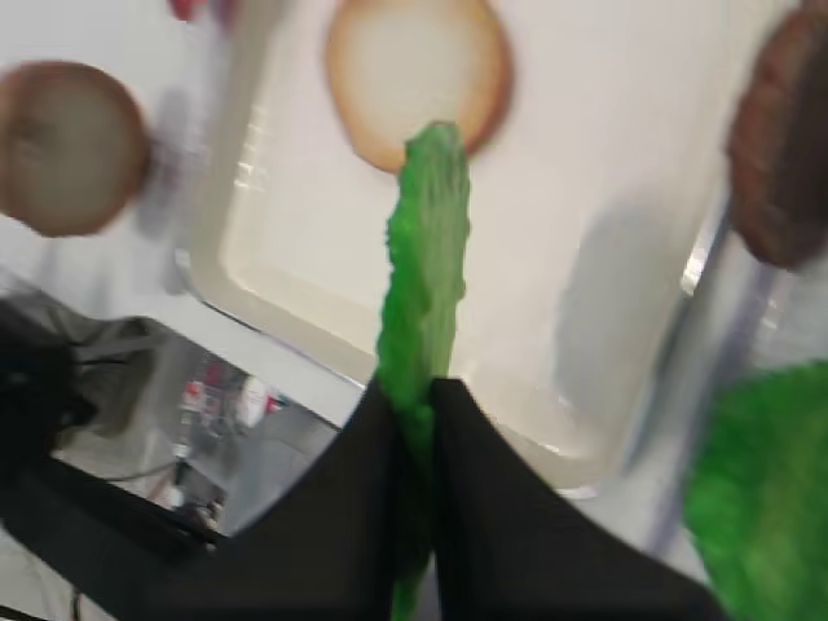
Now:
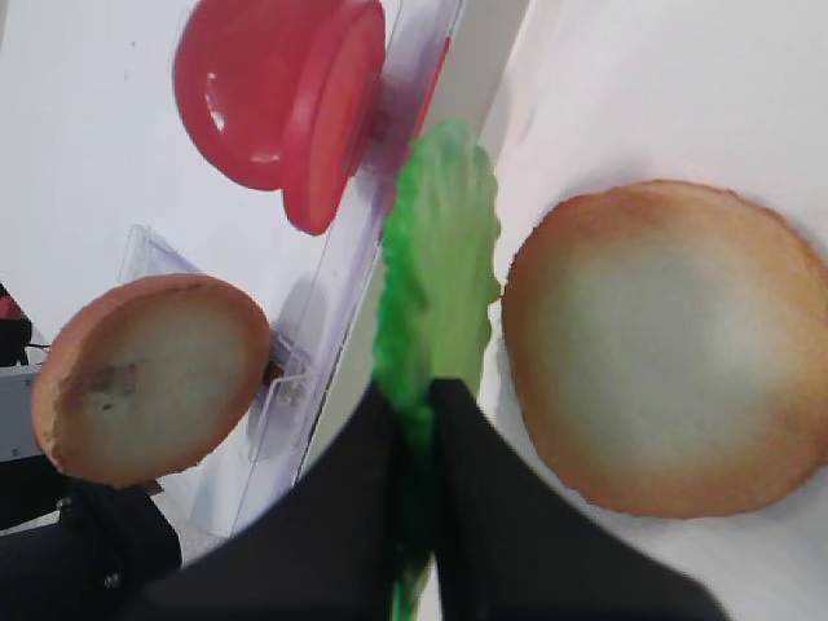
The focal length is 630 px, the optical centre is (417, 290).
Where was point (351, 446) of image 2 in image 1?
on the gripper
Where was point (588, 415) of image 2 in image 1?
[381, 113]
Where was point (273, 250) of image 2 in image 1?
[141, 72]
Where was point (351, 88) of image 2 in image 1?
out of view
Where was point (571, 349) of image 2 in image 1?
[369, 76]
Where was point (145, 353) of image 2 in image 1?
[56, 118]
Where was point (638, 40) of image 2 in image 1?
out of view
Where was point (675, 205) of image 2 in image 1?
out of view
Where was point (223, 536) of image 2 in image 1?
[113, 315]
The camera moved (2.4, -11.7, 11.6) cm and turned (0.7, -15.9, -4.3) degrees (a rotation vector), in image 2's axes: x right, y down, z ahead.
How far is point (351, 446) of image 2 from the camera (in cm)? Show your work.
In image 1: it moves with the camera, so can't triangulate
Depth: about 9.1 cm
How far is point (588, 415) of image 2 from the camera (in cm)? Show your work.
In image 1: (381, 113)
Lens distortion: small
Without the rotation = (381, 113) rotated by (-0.7, 15.9, 4.3) degrees = (571, 121)
Parallax in y = 121 - 415 = -294 px
Pixels from centre = 121 - 290 = -169 px
Depth = (focal length * move down - pixels from centre * move ahead) / parallax = (630 * (-11.7) - (-169) * 11.6) / (-294) = (-7371 - (-1960.4)) / (-294) = -5410.6 / (-294) = 18.4 cm
